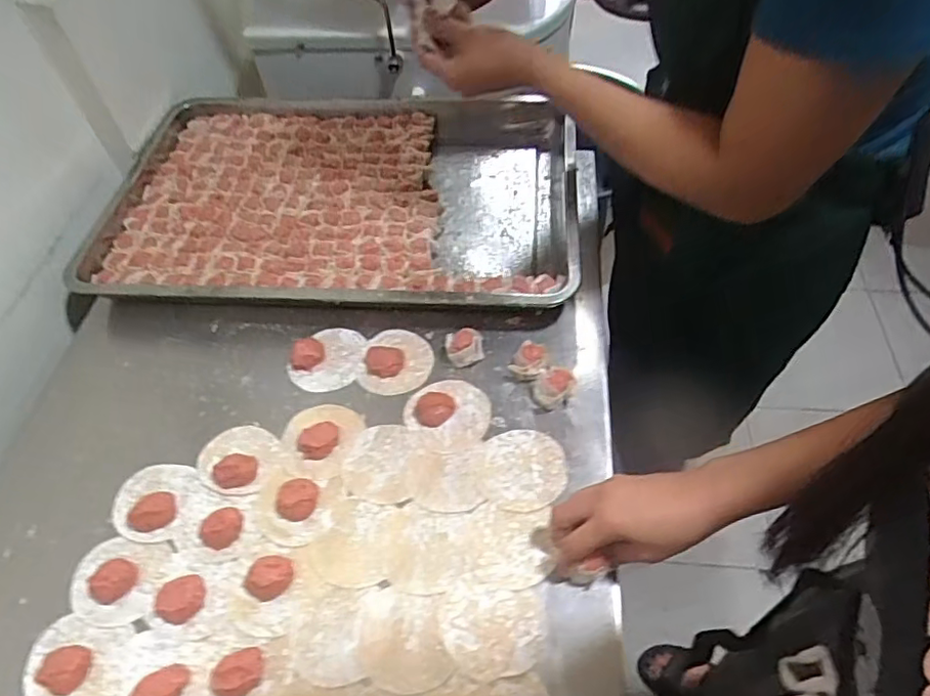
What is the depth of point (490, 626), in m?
0.487
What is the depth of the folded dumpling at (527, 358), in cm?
62.3
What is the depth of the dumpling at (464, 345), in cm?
63.9
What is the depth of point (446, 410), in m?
0.601
